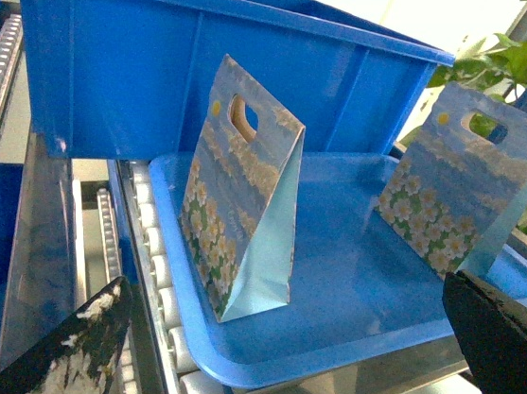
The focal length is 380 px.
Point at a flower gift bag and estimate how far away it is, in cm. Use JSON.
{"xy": [241, 195], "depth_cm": 24.6}
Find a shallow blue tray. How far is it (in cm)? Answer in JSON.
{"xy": [343, 345], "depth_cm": 24.2}
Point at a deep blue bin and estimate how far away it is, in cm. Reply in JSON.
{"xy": [183, 72], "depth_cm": 35.7}
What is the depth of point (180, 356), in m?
0.22
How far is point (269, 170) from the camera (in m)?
0.22
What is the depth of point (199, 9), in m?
0.33
